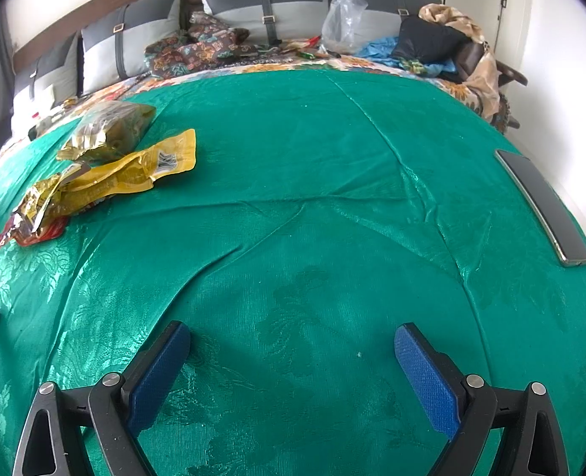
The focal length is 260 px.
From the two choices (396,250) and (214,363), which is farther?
(396,250)

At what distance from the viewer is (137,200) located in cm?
17.2

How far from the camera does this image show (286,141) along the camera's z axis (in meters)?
0.217

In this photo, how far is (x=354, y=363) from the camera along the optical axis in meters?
0.102

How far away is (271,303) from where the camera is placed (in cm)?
12.1

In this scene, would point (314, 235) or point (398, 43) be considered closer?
point (314, 235)

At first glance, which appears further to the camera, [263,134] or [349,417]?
[263,134]

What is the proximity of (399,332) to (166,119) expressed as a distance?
0.324 metres

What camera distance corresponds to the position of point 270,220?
0.155 meters

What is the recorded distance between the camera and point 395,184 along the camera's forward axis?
0.180 metres

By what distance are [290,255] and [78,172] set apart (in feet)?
0.540

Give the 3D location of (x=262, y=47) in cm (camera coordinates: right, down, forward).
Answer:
(-10.1, -65.0, 70.7)

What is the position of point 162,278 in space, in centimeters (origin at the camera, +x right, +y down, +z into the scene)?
(-7.1, 2.2, 12.9)

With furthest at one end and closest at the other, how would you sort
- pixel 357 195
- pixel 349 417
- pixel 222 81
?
pixel 222 81 > pixel 357 195 > pixel 349 417

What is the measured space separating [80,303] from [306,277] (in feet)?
0.454

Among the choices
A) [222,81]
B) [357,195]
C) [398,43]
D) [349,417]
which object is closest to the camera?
[349,417]

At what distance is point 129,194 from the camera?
0.578 feet

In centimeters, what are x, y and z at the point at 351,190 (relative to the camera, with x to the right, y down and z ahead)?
(4.0, -3.3, 17.4)

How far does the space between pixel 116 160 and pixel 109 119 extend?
42 mm

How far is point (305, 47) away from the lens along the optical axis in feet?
2.549

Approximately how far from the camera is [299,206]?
163 mm

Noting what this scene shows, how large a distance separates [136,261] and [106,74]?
127.2cm

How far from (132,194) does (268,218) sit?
0.117m
